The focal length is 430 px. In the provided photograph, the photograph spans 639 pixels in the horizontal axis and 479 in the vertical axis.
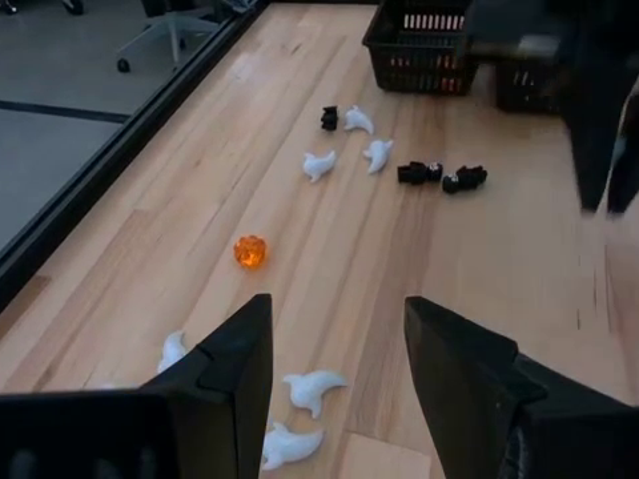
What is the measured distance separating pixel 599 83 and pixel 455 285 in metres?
0.134

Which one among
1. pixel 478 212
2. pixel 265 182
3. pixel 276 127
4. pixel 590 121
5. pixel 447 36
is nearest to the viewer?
pixel 590 121

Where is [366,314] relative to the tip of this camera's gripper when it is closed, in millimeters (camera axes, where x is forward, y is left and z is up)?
(159, -19, -27)

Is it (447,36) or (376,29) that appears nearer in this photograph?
(376,29)

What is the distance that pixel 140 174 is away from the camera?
0.381 metres

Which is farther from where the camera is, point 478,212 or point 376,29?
point 376,29

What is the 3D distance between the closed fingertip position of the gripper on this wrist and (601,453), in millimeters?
65

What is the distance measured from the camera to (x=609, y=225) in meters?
0.296

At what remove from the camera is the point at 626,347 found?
9.39 inches

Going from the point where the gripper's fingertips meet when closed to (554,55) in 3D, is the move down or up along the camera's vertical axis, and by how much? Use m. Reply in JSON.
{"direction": "up", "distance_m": 0.113}

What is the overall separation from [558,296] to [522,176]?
0.110 metres

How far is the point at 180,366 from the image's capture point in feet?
0.221

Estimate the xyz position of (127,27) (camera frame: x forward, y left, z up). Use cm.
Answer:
(279.8, 125.6, 138.5)

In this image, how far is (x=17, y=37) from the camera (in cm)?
283.6

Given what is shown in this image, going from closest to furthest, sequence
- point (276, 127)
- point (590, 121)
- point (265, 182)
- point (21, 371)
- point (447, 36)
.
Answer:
point (590, 121) → point (21, 371) → point (265, 182) → point (276, 127) → point (447, 36)

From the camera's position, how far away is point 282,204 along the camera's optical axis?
0.339 m

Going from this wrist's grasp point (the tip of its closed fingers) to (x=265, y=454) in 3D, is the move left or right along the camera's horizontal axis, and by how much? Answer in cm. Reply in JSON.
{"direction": "left", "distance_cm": 3.7}

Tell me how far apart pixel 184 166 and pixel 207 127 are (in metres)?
0.060

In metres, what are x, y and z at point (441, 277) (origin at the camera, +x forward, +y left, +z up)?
(0.281, -0.079, -0.025)

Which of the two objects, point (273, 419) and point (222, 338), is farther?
point (273, 419)

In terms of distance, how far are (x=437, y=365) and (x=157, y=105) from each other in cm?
41.7

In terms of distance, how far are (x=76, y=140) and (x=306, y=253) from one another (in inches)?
81.30

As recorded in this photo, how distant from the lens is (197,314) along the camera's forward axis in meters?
0.279

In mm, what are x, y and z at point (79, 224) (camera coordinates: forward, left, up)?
(346, 194, 12)

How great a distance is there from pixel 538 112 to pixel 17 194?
1979 millimetres

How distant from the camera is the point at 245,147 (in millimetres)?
392

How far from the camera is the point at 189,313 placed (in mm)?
280
